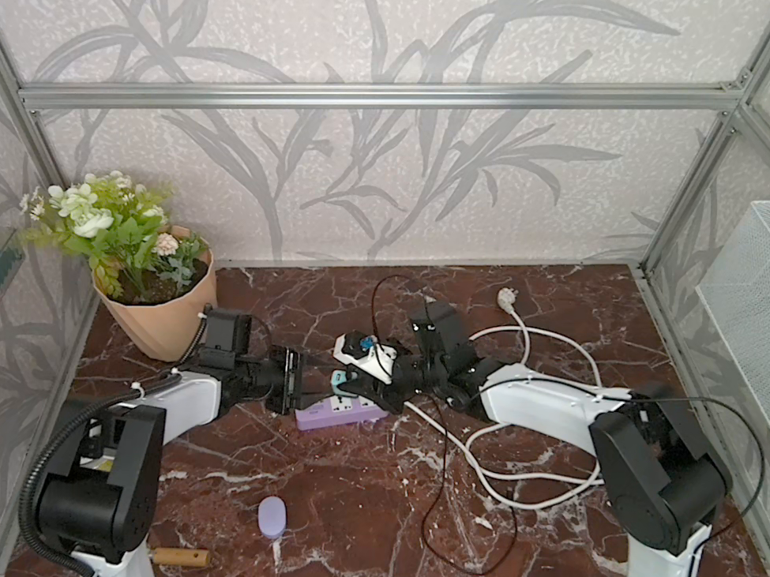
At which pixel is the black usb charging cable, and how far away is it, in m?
(501, 568), 0.843 m
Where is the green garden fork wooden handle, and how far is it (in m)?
(178, 556), 0.832 m
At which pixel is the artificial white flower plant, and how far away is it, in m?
(118, 223), 0.887 m
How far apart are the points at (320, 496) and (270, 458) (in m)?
0.105
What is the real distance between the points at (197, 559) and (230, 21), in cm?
80.0
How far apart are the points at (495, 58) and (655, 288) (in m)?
0.633
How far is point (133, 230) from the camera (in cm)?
89.2
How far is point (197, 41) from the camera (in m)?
0.912
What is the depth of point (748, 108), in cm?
95.2
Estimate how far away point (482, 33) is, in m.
0.907
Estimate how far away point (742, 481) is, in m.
0.969
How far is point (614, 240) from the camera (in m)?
1.233
